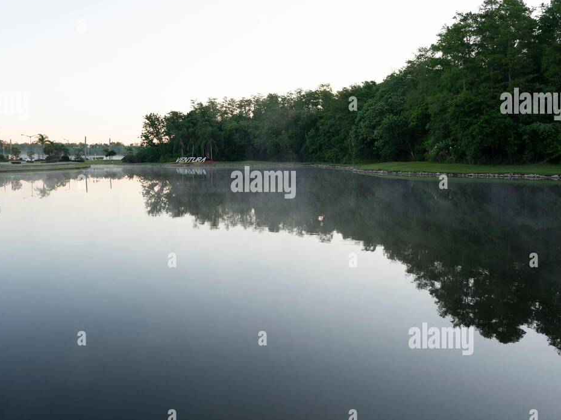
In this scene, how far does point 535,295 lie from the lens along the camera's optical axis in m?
9.58

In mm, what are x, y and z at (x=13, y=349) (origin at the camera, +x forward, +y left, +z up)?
(6736, 3838, -2006)

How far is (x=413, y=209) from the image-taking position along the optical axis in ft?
77.4

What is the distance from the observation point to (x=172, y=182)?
4904cm

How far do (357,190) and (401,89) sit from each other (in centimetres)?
5000

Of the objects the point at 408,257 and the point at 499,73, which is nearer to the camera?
the point at 408,257

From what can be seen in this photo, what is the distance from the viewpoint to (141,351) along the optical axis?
6702 millimetres

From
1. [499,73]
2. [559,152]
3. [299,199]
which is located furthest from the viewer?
[499,73]

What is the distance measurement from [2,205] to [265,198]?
15.3m

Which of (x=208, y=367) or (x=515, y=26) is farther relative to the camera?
(x=515, y=26)

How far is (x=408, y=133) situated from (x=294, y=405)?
7424 centimetres

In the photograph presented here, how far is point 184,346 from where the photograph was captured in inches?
272

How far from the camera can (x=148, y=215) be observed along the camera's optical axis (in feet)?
73.3

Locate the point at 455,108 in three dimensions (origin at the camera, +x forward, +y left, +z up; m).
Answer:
(56.04, -20.14, 11.79)

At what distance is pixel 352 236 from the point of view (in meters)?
16.5

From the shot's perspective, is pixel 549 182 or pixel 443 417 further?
pixel 549 182

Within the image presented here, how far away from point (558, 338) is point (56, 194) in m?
33.7

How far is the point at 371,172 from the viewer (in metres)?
65.4

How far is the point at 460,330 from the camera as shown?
7746 millimetres

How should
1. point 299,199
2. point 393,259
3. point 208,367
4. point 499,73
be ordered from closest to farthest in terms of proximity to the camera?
point 208,367 → point 393,259 → point 299,199 → point 499,73

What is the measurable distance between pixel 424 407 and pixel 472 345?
7.57ft

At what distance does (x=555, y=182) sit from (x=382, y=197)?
20.5m

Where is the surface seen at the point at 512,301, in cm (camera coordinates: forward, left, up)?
(924, -440, -173)
